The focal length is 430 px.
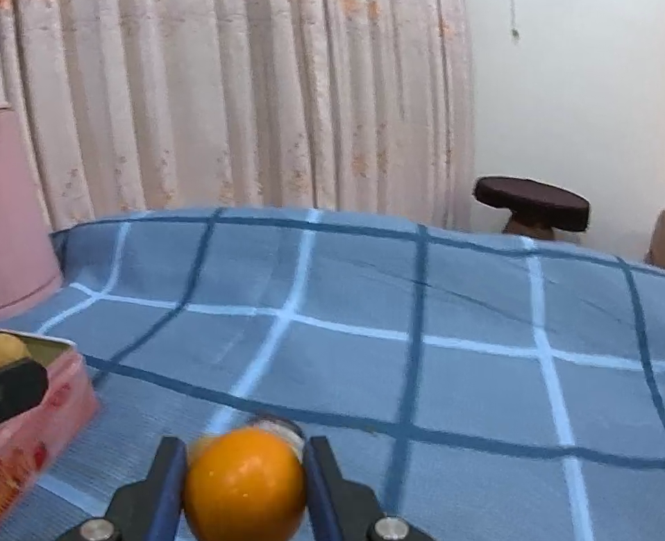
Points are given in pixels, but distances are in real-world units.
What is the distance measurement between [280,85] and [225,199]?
1.439 ft

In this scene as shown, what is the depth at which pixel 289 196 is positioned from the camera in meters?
1.48

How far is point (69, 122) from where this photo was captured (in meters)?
0.88

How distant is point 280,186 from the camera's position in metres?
1.48

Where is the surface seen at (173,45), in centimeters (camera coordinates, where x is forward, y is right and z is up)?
(109.0, -42.6, 69.8)

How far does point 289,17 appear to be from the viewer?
1248 mm

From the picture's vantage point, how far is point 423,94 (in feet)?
6.64

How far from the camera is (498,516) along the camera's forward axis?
172 mm

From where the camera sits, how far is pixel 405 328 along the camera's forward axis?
1.091ft

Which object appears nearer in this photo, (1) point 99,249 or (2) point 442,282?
(2) point 442,282

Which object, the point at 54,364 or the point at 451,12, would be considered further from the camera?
the point at 451,12

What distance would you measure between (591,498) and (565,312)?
0.18 meters

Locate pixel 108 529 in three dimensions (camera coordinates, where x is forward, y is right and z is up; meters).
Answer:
(0.061, -0.041, -0.049)

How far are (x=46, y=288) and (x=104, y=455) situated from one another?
28.2cm

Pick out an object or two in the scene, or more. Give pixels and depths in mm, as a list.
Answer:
- tin (25,458): 164 mm
- orange (243,503): 92 mm

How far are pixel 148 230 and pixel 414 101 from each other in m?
1.89

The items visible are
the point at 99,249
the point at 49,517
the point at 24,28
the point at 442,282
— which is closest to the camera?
the point at 49,517

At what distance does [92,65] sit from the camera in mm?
905
